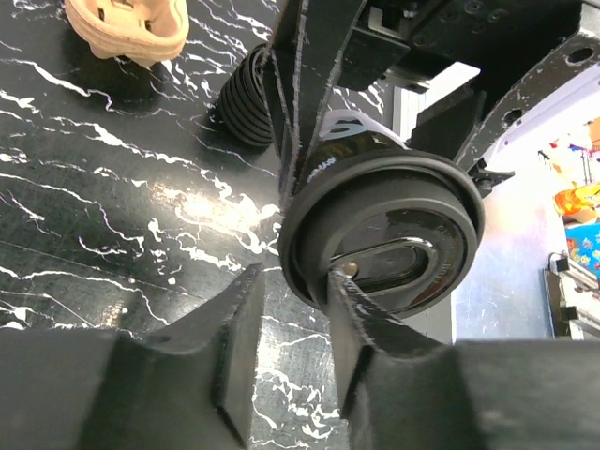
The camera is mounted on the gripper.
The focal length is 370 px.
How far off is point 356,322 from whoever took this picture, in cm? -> 8.7 cm
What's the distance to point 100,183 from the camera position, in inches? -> 13.5 in
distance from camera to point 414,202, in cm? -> 13.0 cm
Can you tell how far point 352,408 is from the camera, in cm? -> 8.3 cm
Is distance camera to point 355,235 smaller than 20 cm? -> yes
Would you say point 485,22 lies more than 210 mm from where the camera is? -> no
